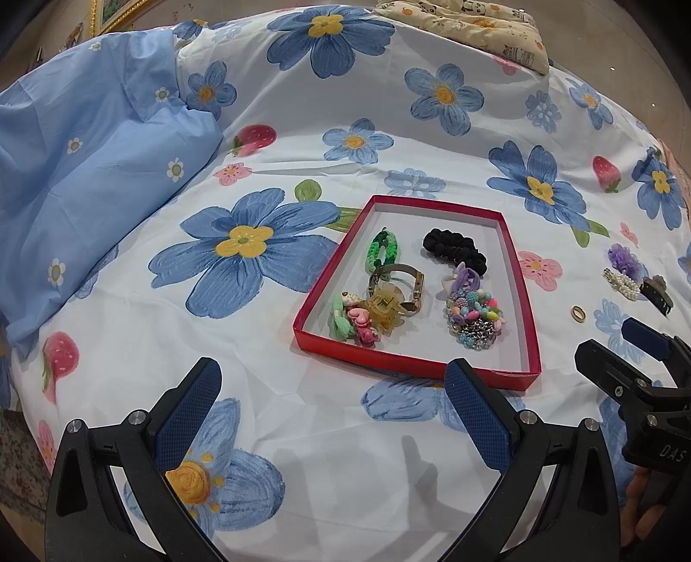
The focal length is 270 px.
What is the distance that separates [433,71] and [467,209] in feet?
1.08

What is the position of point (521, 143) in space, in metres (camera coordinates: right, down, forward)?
(0.429, -0.321, 0.430)

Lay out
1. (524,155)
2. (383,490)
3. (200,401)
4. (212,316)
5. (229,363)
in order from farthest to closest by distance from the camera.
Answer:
1. (524,155)
2. (212,316)
3. (229,363)
4. (383,490)
5. (200,401)

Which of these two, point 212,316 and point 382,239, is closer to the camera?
point 212,316

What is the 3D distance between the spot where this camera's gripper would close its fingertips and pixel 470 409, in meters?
0.07

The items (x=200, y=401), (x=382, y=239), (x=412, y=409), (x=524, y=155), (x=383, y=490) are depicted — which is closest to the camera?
(x=200, y=401)

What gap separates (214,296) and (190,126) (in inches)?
18.43

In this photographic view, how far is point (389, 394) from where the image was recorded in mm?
186

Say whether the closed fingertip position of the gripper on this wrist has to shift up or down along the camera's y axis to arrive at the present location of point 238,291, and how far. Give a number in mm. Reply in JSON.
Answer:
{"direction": "up", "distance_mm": 27}

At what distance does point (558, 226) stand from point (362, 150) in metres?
0.40

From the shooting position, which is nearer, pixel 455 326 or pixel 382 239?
pixel 455 326

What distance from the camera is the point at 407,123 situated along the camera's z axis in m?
0.47

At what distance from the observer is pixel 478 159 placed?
1.543 feet

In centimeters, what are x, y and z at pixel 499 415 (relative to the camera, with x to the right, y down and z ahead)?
(5.3, 4.2, 6.5)

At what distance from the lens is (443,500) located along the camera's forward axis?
0.11 meters

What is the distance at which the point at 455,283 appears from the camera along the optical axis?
0.26m

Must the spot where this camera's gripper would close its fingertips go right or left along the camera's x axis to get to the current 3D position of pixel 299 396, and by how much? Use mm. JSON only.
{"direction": "left", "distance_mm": 24}

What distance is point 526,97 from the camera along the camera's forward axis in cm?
37.6

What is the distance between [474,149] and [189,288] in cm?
58.8

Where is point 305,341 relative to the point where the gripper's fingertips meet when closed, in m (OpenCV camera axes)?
(-0.022, 0.012, 0.087)

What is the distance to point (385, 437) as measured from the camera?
0.475 feet

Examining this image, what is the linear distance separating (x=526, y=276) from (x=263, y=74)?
0.64 meters

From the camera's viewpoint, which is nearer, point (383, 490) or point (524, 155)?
point (383, 490)

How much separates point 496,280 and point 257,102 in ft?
1.96

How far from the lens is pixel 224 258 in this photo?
32.7 cm

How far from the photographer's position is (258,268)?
311 mm

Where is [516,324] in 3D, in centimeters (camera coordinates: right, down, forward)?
(18.4, 4.0, 22.0)
